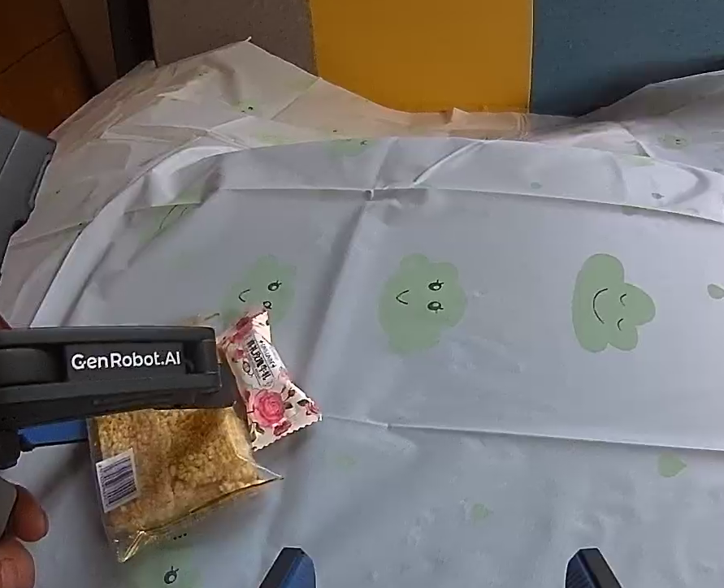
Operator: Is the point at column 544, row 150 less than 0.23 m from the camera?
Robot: no
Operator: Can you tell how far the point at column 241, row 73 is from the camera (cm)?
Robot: 73 cm
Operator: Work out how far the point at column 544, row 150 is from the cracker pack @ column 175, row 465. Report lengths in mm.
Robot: 312 mm
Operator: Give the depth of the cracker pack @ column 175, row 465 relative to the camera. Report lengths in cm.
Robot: 19 cm
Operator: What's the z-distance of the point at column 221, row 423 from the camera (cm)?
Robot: 20 cm
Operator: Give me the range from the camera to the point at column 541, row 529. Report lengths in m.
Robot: 0.16 m
